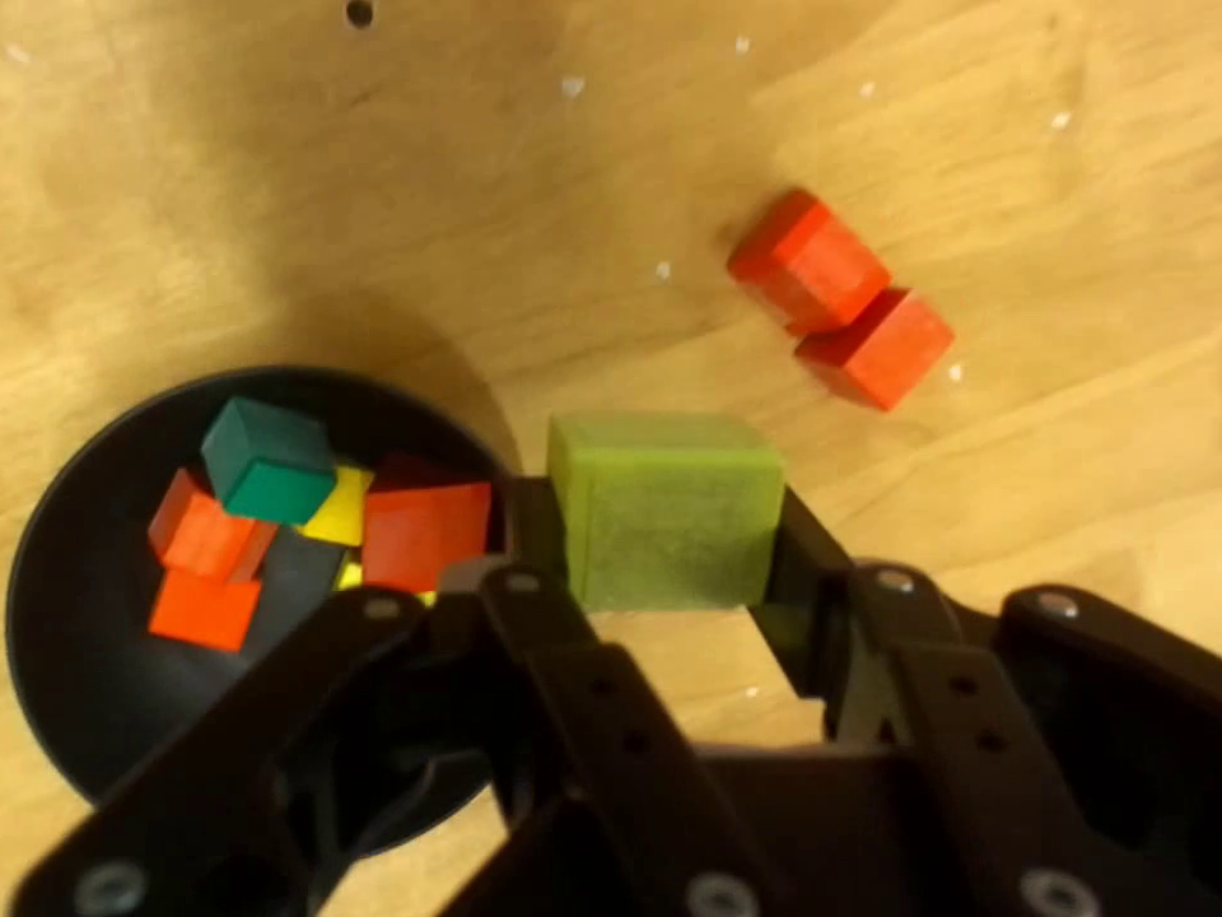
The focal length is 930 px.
[request] To find the green cube at (666, 508) in the image after spotting the yellow cube at (335, 506), should I look left or right?
[reply] right
[request] Which direction would be a mistaken instruction for sliding from the green cube at (666, 508) over to the yellow cube at (335, 506) in this image, left or right?
[reply] right
[request] With only the camera's flash lighting them and equally reflective surfaces, which should I tell someone will look brighter, the green cube at (666, 508) or the yellow cube at (335, 506)?
[reply] the green cube
[request] First claim: the yellow cube at (335, 506) is closer to the camera than the green cube at (666, 508). Second claim: the green cube at (666, 508) is closer to the camera than the yellow cube at (335, 506). Which should be accepted, the first claim or the second claim?
[reply] the second claim
[request] As a diptych made by cutting this image in two, which panel omits the teal cube at (269, 462), left or right?
[reply] right
